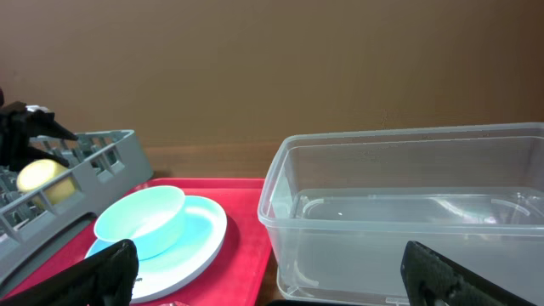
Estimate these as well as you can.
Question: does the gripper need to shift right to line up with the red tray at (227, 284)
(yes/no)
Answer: no

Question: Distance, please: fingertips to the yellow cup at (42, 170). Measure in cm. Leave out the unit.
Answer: 45.0

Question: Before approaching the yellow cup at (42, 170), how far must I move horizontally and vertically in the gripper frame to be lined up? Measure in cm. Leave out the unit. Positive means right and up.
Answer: -33.3, -11.9

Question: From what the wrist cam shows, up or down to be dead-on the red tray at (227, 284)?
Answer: down

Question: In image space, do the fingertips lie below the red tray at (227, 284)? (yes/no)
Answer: no

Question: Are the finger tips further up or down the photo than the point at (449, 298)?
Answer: up

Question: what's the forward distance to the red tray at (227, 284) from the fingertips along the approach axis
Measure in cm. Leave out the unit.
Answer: 14.2

